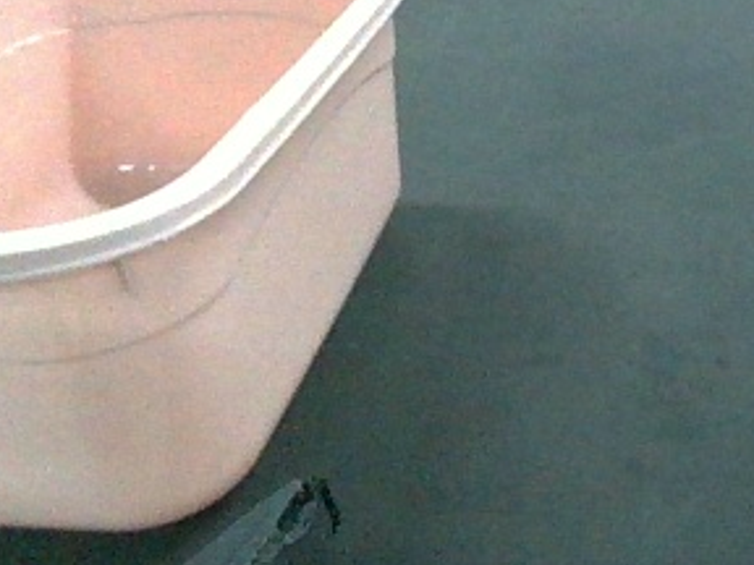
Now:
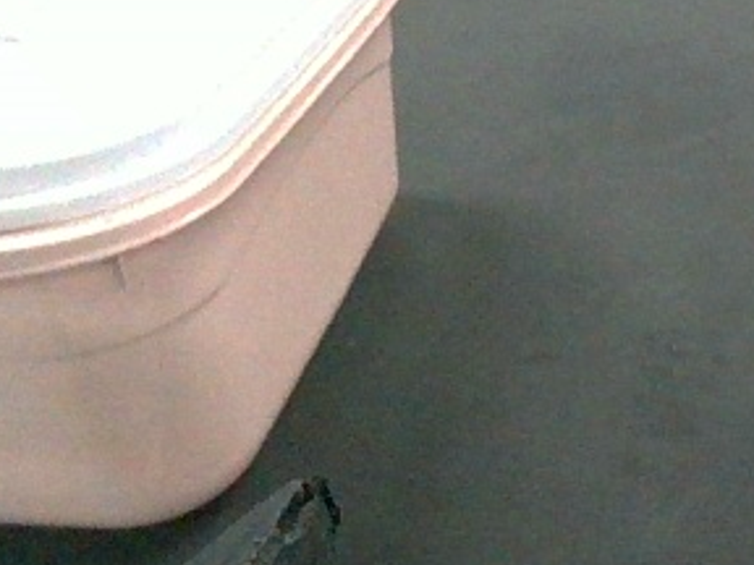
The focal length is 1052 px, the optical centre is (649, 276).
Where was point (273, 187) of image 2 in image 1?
[275, 188]
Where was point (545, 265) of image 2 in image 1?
[547, 267]
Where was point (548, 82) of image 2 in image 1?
[550, 83]
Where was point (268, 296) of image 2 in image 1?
[270, 298]
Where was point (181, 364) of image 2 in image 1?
[183, 367]
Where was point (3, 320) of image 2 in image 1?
[5, 322]
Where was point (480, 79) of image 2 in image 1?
[482, 80]
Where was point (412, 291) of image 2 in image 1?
[414, 293]
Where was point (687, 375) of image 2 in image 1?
[689, 377]
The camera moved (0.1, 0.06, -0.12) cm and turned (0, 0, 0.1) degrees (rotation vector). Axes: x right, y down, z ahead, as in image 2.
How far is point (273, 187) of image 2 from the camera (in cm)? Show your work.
Same point in image 1: (275, 188)
Lens distortion: small
Without the rotation = (275, 188) rotated by (0, 0, -0.1) degrees = (275, 189)
Shift in x = 275 - 273 = 2 px, too small to triangulate
Depth ≈ 38.7 cm
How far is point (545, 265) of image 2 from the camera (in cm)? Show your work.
Same point in image 1: (547, 267)
Lens distortion: small
Without the rotation = (547, 267) rotated by (0, 0, -0.1) degrees = (547, 267)
Shift in x = 547 - 545 = 2 px, too small to triangulate
Depth ≈ 55.8 cm
